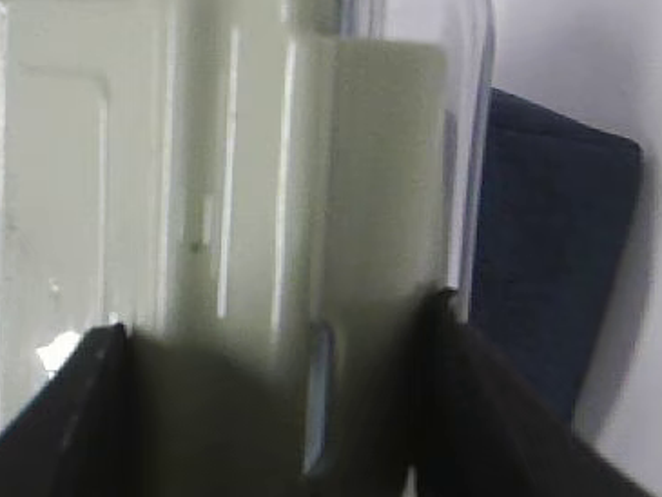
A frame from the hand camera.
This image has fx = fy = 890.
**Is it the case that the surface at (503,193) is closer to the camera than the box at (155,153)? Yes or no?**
no

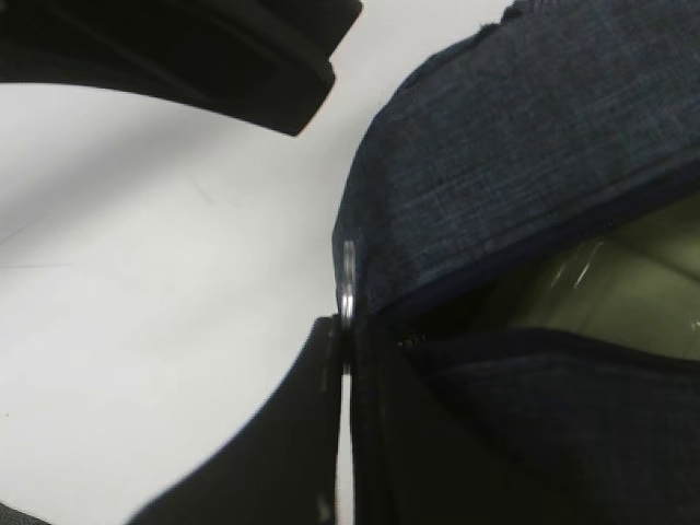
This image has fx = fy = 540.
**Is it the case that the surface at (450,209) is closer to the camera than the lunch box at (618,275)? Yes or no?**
yes

